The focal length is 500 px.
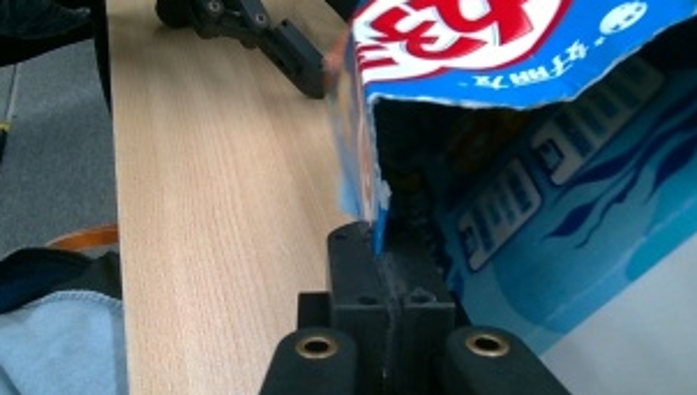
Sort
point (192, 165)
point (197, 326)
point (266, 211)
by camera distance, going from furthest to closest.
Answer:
point (192, 165)
point (266, 211)
point (197, 326)

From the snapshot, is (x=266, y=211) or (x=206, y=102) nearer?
(x=266, y=211)

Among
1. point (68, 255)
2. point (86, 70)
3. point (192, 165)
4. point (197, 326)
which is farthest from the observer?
point (86, 70)

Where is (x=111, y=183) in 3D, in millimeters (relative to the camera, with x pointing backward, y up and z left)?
(-1149, 32, 552)

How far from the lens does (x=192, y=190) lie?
236 mm

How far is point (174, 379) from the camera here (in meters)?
0.18

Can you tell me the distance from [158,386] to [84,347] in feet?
0.27

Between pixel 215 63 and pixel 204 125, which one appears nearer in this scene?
pixel 204 125

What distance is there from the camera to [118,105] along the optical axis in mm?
284

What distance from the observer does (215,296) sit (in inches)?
7.75

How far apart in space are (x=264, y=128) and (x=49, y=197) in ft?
3.60

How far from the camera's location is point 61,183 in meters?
1.17

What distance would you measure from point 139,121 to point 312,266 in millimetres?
142

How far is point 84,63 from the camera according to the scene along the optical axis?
1.49 meters

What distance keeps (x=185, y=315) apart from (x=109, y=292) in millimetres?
108

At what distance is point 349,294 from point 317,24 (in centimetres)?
26.7

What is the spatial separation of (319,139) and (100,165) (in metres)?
1.11

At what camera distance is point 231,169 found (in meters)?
0.24

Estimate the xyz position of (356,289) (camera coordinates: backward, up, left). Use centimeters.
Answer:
(-8.3, -1.5, -0.1)

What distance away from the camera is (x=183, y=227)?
222 mm

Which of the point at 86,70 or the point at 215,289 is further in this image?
the point at 86,70

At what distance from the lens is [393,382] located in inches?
3.13

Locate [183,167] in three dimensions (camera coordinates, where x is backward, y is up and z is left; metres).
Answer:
(-0.247, 0.015, 0.082)
